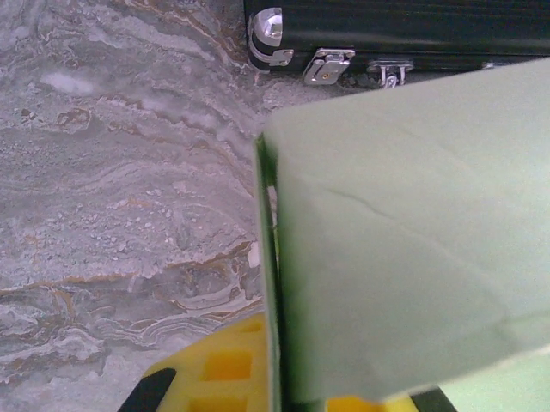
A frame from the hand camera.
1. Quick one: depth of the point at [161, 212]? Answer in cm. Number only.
23.9
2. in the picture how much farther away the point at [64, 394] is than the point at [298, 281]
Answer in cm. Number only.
14.8
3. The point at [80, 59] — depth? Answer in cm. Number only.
23.3
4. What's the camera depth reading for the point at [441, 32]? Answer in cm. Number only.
21.6
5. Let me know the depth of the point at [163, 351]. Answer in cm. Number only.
23.4
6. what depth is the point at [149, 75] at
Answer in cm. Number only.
24.1
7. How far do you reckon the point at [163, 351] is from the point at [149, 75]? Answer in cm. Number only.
19.7
